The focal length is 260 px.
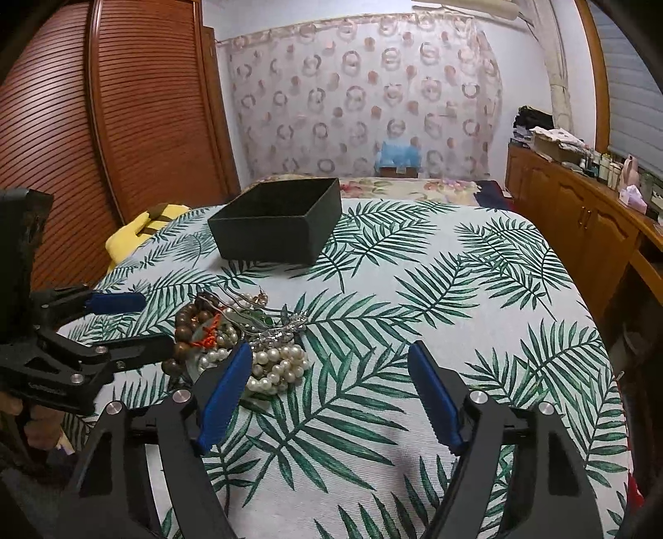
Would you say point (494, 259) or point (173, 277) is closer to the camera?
point (494, 259)

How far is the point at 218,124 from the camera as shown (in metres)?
1.182

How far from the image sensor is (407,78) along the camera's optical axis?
4.822 feet

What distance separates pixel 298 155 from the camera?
2068mm

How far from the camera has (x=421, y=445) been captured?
0.117 m

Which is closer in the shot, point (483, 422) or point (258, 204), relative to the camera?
point (483, 422)

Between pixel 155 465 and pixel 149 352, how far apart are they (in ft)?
0.274

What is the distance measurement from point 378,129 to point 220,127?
4.080 ft

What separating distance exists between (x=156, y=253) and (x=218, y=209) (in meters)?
0.156

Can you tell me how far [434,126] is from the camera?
1.662 metres

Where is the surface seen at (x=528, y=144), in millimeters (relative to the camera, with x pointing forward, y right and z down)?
(1273, 1482, -1016)

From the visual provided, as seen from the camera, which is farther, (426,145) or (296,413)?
(426,145)

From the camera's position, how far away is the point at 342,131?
187.3 cm

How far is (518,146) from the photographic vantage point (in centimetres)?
139.8

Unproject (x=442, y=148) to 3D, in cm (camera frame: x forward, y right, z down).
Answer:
(174.4, 91.9, -107.4)

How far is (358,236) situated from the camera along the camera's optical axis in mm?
304

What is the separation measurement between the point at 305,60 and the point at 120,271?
84.22 inches

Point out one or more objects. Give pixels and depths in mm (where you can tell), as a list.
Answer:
- wooden sideboard (589,216)
- wooden slatted wardrobe (104,125)
- pearls (278,367): 152 mm
